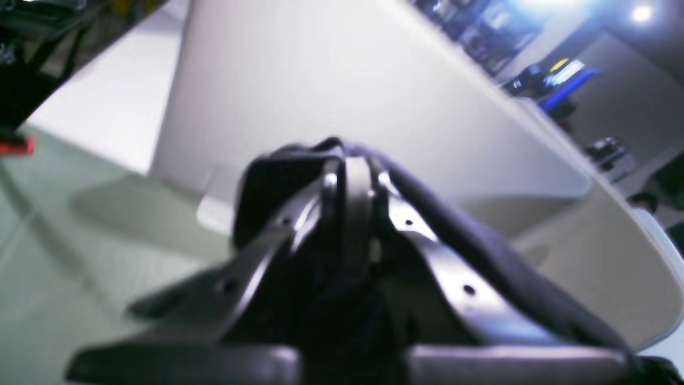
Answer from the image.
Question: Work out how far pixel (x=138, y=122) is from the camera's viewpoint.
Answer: Roughly 584 mm

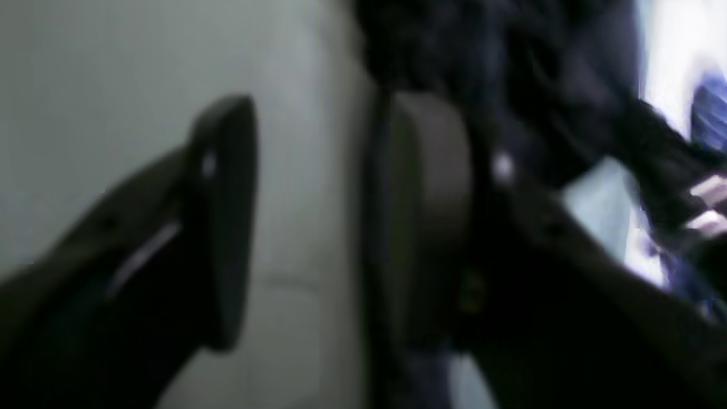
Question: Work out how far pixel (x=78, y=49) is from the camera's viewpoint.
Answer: Roughly 174 mm

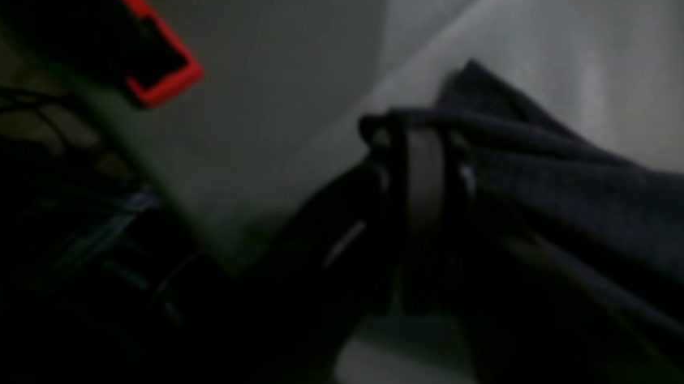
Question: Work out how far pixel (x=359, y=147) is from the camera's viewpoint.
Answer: Roughly 200 mm

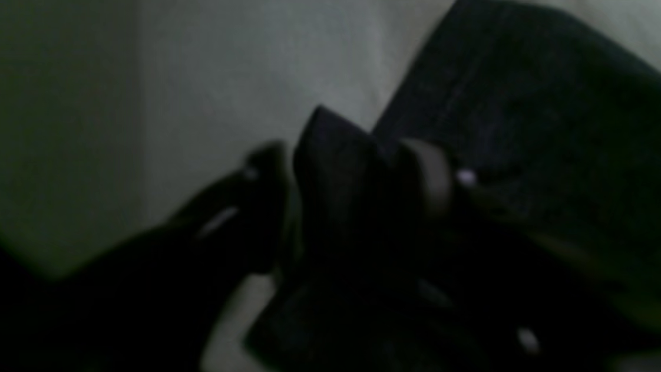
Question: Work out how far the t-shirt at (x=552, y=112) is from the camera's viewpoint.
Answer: Roughly 134 mm

